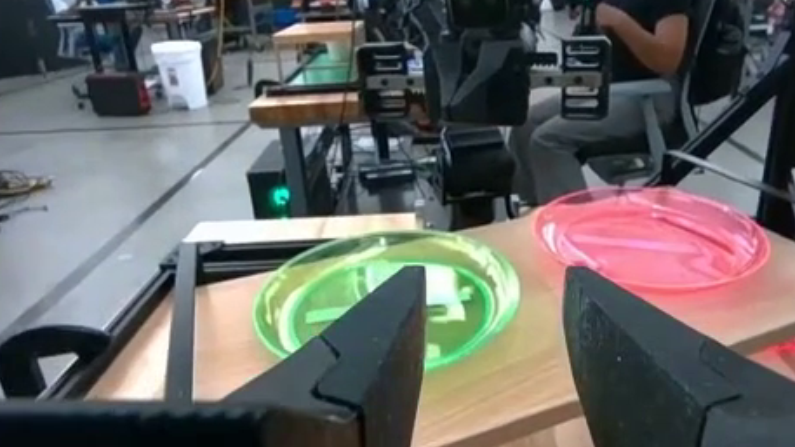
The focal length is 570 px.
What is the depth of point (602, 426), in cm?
8.5
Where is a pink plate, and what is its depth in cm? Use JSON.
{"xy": [668, 242], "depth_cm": 40.2}
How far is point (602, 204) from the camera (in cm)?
45.2
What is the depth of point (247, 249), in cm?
71.5
